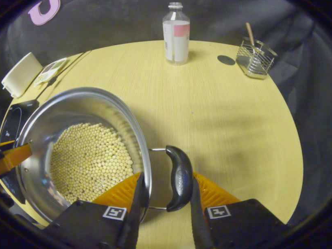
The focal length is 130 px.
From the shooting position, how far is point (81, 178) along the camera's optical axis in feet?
0.525

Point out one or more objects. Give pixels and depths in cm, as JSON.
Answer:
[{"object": "yellow wood-grain table", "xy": [221, 126], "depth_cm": 21.3}]

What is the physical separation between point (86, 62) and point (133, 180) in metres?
0.447

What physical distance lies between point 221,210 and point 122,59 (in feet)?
1.364

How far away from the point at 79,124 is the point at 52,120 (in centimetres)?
5.9

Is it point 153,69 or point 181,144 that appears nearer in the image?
point 181,144

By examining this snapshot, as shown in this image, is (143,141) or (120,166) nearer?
(143,141)

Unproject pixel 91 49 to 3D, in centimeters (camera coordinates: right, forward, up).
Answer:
(-30.5, 38.4, 34.6)

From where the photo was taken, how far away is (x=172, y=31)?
20.1cm

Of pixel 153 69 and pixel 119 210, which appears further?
pixel 153 69

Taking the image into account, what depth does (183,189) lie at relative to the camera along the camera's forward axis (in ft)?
0.337

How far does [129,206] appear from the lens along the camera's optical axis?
0.248 feet

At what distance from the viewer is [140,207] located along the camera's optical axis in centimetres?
8.4

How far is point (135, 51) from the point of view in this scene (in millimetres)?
346

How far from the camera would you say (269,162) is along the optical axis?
175 millimetres

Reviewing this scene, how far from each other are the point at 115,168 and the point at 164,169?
0.071 m

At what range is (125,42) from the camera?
0.376 meters

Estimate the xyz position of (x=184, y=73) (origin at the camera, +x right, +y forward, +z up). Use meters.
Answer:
(0.044, 0.281, 0.137)
